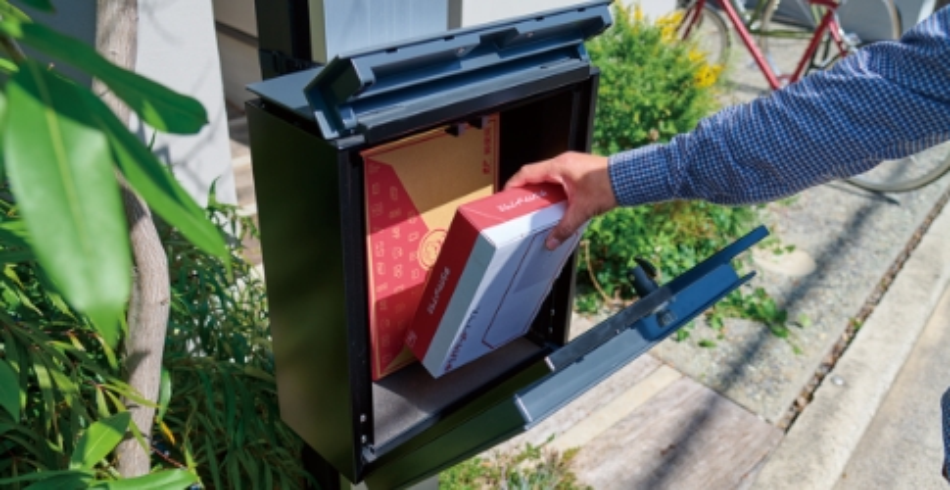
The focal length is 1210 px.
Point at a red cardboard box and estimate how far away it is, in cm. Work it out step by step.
Pixel: (416, 222)
Edge pixels: (373, 379), (447, 134)
Span in the image = √((447 - 373)² + (379 - 134)²) = 256 px
Physical span ≈ 26.6 cm
Depth = focal length × physical span / span in the image = 1210 × 26.6 / 256 = 125.7 cm
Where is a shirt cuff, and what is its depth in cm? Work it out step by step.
Pixel: (641, 177)
Edge pixels: (608, 171), (670, 181)
Span in the image = √((670 - 608)² + (181 - 171)²) = 63 px
Physical span ≈ 6.3 cm
Depth = focal length × physical span / span in the image = 1210 × 6.3 / 63 = 121.0 cm
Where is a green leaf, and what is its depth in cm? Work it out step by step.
Pixel: (155, 183)
Edge pixels: (83, 93), (224, 259)
Span in the image = √((224 - 83)² + (259 - 93)²) = 218 px
Physical span ≈ 13.0 cm
Depth = focal length × physical span / span in the image = 1210 × 13.0 / 218 = 72.2 cm
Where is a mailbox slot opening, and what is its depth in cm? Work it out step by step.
Pixel: (553, 320)
Edge pixels: (380, 453), (569, 89)
Span in the image = √((569 - 380)² + (453 - 89)²) = 410 px
Physical span ≈ 44.9 cm
Depth = focal length × physical span / span in the image = 1210 × 44.9 / 410 = 132.5 cm
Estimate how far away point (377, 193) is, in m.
1.198
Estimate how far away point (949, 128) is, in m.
1.112
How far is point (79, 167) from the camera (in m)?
0.699
